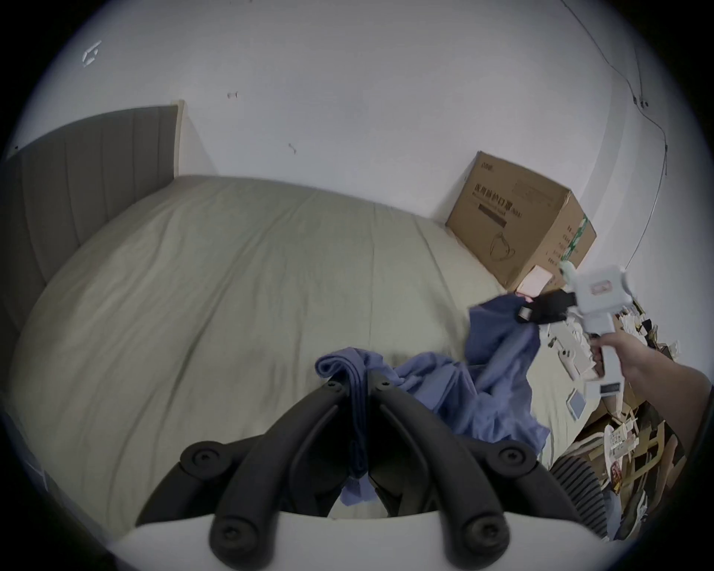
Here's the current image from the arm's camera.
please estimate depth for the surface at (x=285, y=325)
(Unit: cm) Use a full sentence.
Measured from the camera, the surface at (x=285, y=325) is 31.0 centimetres away.
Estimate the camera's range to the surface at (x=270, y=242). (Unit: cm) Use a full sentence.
The surface at (x=270, y=242) lies at roughly 46.6 centimetres from the camera.
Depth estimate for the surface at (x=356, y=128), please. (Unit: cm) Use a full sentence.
The camera sees the surface at (x=356, y=128) at a depth of 77.7 centimetres.
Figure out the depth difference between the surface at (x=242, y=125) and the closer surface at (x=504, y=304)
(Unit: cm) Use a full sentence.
The surface at (x=242, y=125) is farther from the camera than the surface at (x=504, y=304) by 31.5 centimetres.
